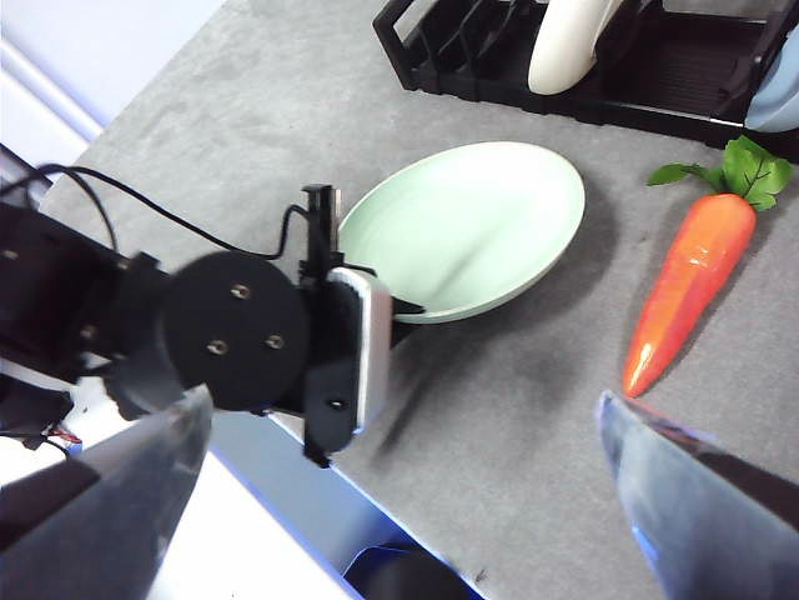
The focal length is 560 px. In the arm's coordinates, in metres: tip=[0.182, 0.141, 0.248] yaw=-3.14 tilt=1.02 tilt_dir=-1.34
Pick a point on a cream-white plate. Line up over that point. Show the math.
Cream-white plate: at (568, 43)
Going straight down, the gripper lands at: (548, 575)
Gap right in the image: about 0.069 m
Gap up in the image: about 0.299 m
Image right, in the arm's axes = (cos(yaw), sin(yaw)) = (cos(-3.14), sin(-3.14)) = (-1.000, -0.002)
Image up, in the arm's axes = (-sin(yaw), cos(yaw)) = (0.002, -1.000)
Move = gap right * image right + gap up * image up = 0.069 * (-1.000, -0.002) + 0.299 * (0.002, -1.000) = (-0.068, -0.299) m
Goal = tip + move = (0.182, 0.141) + (-0.068, -0.299) = (0.114, -0.158) m
Distance to move = sqrt((-0.068)^2 + (-0.299)^2) = 0.307 m
Already lined up (within 0.02 m)? 0.307 >= 0.02, so no
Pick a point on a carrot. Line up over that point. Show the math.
Carrot: at (693, 288)
Going straight down, the gripper lands at: (548, 575)
Gap right in the image: about 0.112 m
Gap up in the image: about 0.147 m
Image right, in the arm's axes = (cos(yaw), sin(yaw)) = (cos(-3.14), sin(-3.14)) = (-1.000, -0.002)
Image up, in the arm's axes = (-sin(yaw), cos(yaw)) = (0.002, -1.000)
Move = gap right * image right + gap up * image up = 0.112 * (-1.000, -0.002) + 0.147 * (0.002, -1.000) = (-0.112, -0.147) m
Goal = tip + move = (0.182, 0.141) + (-0.112, -0.147) = (0.070, -0.006) m
Distance to move = sqrt((-0.112)^2 + (-0.147)^2) = 0.185 m
Already lined up (within 0.02 m)? 0.185 >= 0.02, so no
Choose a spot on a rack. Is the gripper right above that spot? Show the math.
Rack: at (674, 75)
Going straight down, the gripper lands at: (548, 575)
Gap right in the image: about 0.152 m
Gap up in the image: about 0.353 m
Image right, in the arm's axes = (cos(yaw), sin(yaw)) = (cos(-3.14), sin(-3.14)) = (-1.000, -0.002)
Image up, in the arm's axes = (-sin(yaw), cos(yaw)) = (0.002, -1.000)
Move = gap right * image right + gap up * image up = 0.152 * (-1.000, -0.002) + 0.353 * (0.002, -1.000) = (-0.151, -0.353) m
Goal = tip + move = (0.182, 0.141) + (-0.151, -0.353) = (0.031, -0.212) m
Distance to move = sqrt((-0.151)^2 + (-0.353)^2) = 0.384 m
Lined up (within 0.02 m)? 0.384 >= 0.02, so no
